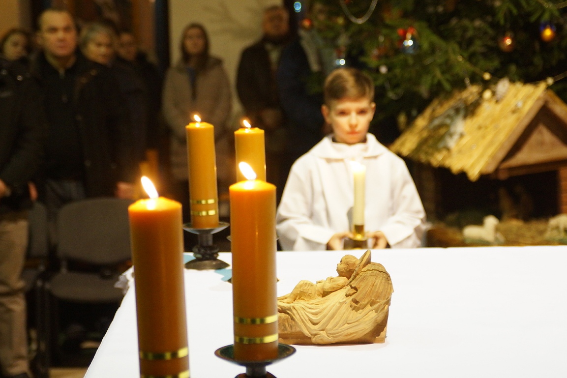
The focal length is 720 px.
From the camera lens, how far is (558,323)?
1.58m

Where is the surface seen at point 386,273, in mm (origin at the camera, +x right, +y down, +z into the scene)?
(215, 175, 1491)

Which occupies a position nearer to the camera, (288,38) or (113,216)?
(113,216)

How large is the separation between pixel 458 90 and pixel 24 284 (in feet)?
9.00

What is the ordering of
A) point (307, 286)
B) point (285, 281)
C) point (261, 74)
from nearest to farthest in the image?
point (307, 286) → point (285, 281) → point (261, 74)

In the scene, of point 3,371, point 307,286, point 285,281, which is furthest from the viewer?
point 3,371

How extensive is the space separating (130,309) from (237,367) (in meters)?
0.47

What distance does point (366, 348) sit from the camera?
1449mm

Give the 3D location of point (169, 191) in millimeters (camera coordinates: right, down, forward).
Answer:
(-1110, 24, 7021)

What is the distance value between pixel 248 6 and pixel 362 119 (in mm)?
4404

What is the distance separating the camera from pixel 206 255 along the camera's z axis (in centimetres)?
215

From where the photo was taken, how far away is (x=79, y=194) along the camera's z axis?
4.60 m

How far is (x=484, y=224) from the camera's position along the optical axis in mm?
4072

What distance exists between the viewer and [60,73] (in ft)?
15.0

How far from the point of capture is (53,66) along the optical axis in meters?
4.57

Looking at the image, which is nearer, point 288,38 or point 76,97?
point 76,97

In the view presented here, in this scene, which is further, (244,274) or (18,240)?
(18,240)

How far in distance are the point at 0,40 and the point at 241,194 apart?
19.8 feet

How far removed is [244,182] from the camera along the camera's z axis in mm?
1071

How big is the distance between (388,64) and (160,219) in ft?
11.3

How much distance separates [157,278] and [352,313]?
2.01ft

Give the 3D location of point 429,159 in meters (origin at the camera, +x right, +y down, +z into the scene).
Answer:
(0.81, -0.16, 4.00)

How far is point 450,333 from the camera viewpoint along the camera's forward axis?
1.53m
